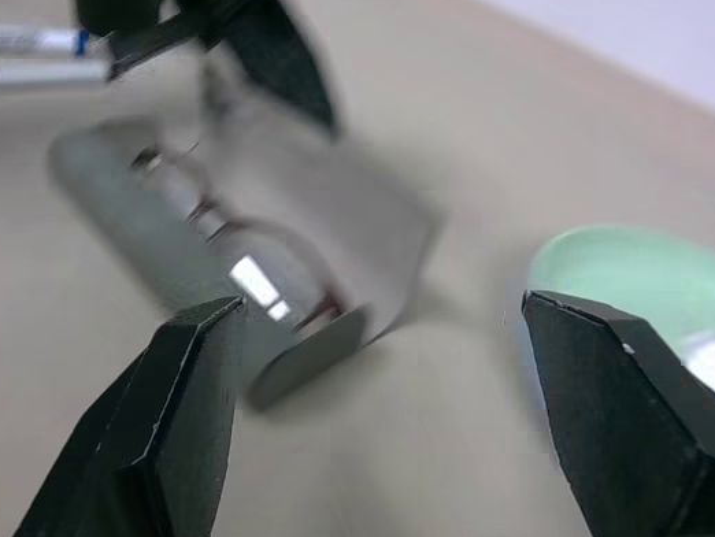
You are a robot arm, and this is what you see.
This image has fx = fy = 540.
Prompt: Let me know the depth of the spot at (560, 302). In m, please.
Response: 0.095 meters

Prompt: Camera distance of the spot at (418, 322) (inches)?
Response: 9.1 inches

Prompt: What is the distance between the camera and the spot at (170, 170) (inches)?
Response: 8.5 inches

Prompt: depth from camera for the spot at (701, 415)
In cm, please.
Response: 6.7 centimeters

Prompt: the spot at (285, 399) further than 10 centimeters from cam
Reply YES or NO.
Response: YES

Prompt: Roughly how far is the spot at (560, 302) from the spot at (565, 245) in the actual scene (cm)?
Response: 16.1 centimeters

